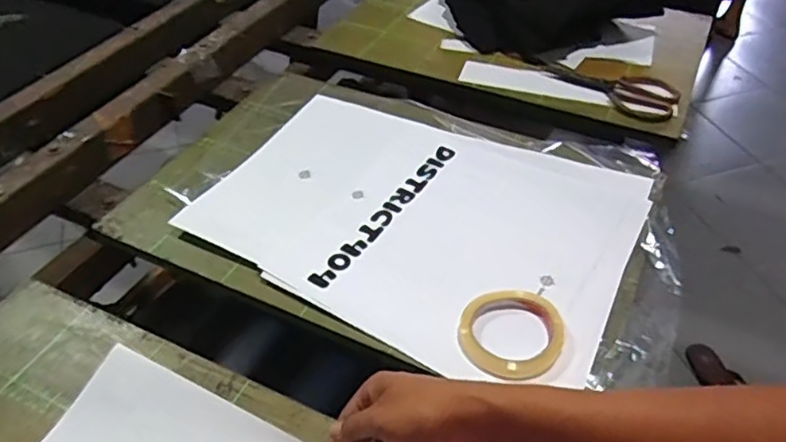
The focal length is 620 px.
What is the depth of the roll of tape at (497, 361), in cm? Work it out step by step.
Opposite edges: (457, 335), (565, 335)
Real span ≈ 10.6 cm
Apparent span = 565 − 457 = 108 px
Distance = focal length × real span / apparent span = 620 × 10.6 / 108 = 60.9 cm
